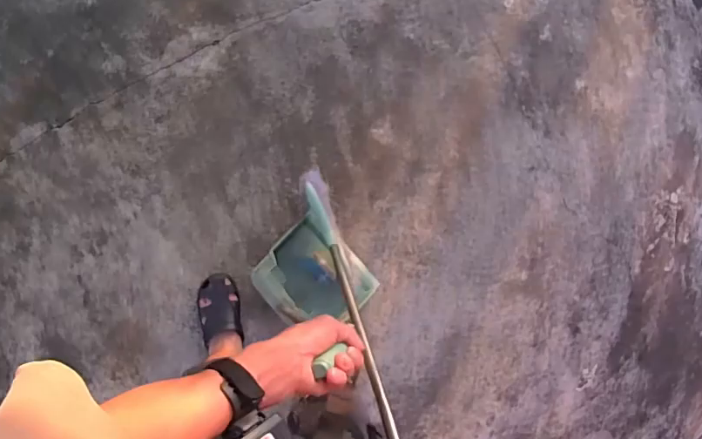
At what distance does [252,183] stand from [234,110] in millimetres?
178

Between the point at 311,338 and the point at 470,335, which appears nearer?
the point at 311,338

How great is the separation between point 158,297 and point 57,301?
26.0 centimetres

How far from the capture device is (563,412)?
1.433m

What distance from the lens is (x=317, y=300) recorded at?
4.043 feet

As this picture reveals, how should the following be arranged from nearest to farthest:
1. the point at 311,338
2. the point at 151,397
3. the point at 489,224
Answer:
the point at 151,397 → the point at 311,338 → the point at 489,224

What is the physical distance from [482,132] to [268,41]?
0.587 meters

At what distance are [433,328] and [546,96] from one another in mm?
692

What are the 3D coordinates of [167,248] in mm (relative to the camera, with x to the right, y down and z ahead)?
(-428, 73, 1198)

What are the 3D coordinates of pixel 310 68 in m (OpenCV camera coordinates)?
(-0.096, -0.359, 1.240)

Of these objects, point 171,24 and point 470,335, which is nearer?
point 171,24

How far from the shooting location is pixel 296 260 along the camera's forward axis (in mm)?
1252

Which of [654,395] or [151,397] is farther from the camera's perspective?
[654,395]

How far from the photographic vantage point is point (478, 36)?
4.271 ft

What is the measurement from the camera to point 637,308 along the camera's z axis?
145.7cm

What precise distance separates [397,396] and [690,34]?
4.776 ft

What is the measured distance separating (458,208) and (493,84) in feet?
1.109

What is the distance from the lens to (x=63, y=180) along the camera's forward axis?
1.140 metres

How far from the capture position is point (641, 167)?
143.4cm

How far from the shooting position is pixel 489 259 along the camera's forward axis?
1.353m

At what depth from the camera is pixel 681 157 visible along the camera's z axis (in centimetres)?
146.4

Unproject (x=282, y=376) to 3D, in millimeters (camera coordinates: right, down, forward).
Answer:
(-64, 148, 486)

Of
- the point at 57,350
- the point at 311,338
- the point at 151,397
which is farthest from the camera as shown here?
the point at 57,350
